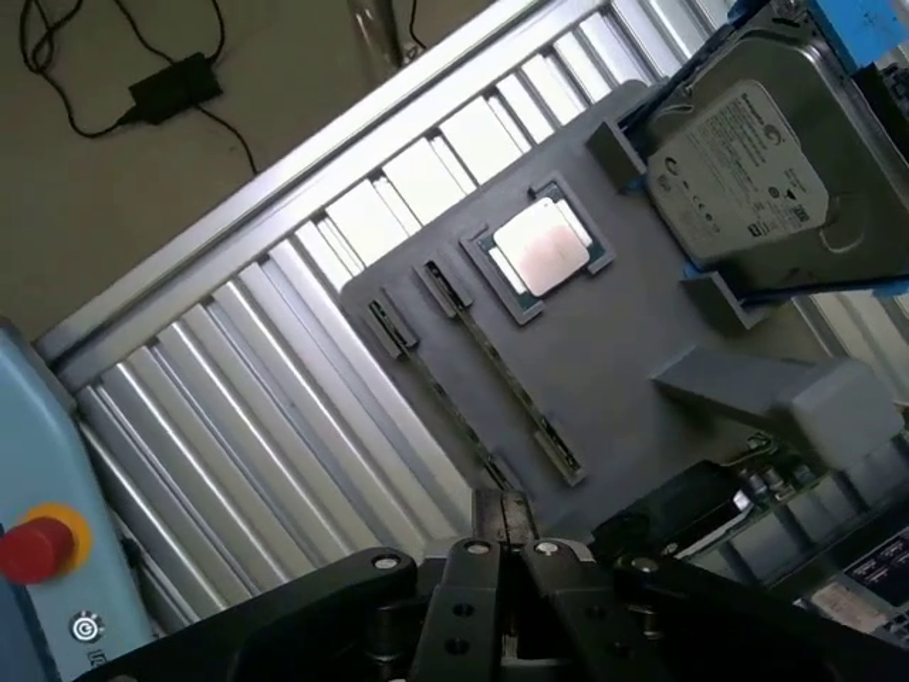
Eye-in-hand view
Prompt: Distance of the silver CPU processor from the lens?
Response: 20.7 centimetres.

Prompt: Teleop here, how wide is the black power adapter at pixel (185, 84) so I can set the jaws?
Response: 9.1 centimetres.

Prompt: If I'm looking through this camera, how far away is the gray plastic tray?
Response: 31.2 centimetres.

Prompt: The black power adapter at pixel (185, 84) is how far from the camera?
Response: 110.6 centimetres.

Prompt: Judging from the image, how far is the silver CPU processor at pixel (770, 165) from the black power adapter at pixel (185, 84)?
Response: 120.3 centimetres.

